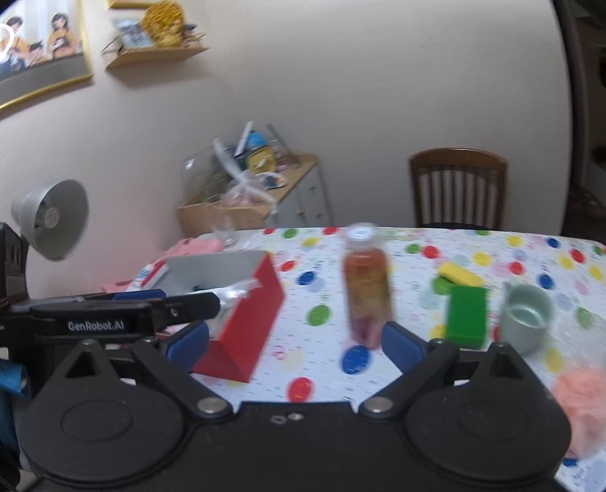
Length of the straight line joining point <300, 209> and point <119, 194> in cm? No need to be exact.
About 68 centimeters.
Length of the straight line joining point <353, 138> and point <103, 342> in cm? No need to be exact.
About 128 centimeters.
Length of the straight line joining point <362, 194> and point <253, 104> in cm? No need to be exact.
About 71 centimeters.
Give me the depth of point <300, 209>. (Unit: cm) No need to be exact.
About 112 centimeters.
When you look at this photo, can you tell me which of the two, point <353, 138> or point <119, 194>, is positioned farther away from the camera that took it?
Point <353, 138>.
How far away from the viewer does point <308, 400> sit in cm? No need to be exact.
About 36 centimeters.
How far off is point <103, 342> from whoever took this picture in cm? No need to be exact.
About 11 centimeters.
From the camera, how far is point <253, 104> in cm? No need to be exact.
About 124 centimeters.
